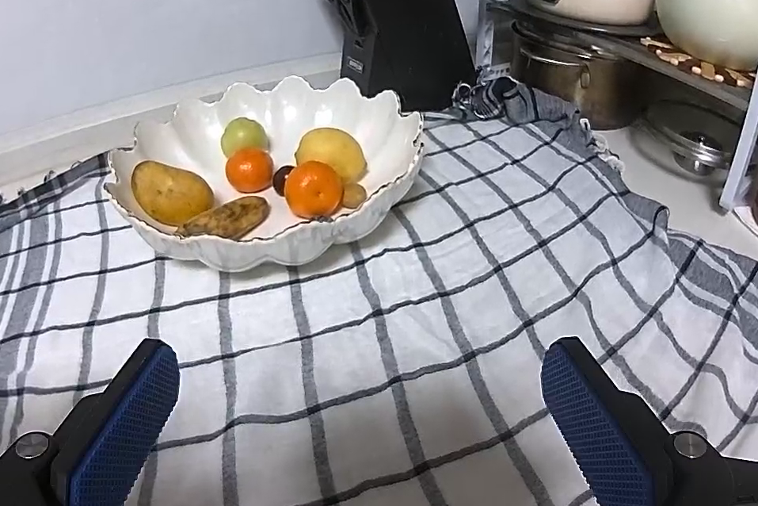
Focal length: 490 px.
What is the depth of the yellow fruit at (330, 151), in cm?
44.8
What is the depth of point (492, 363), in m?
0.29
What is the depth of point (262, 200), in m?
0.41
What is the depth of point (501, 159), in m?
0.51
